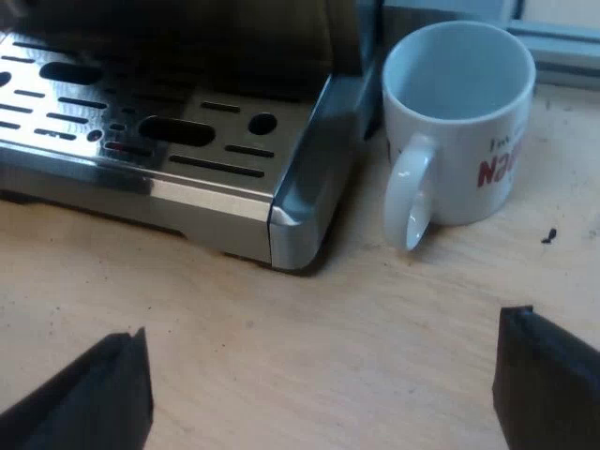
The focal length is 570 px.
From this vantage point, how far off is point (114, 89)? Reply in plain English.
The depth is 0.414 m.
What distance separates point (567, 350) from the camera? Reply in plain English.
Close to 0.086 m.
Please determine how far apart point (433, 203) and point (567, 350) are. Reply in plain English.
I'd say 0.275 m.
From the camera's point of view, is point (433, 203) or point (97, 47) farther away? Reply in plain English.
It would be point (97, 47).
